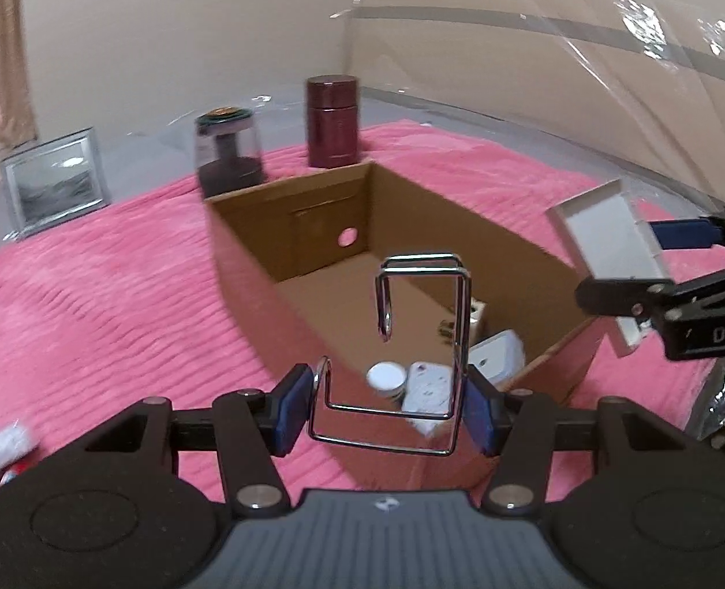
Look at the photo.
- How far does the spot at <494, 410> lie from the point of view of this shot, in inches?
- 4.1 in
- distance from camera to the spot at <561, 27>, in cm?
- 91.9 cm
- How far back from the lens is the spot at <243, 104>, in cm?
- 135.1 cm
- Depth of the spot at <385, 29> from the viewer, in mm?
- 1410 mm
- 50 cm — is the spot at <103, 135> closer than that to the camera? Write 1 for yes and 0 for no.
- 0
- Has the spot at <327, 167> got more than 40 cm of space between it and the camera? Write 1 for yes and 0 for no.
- 1
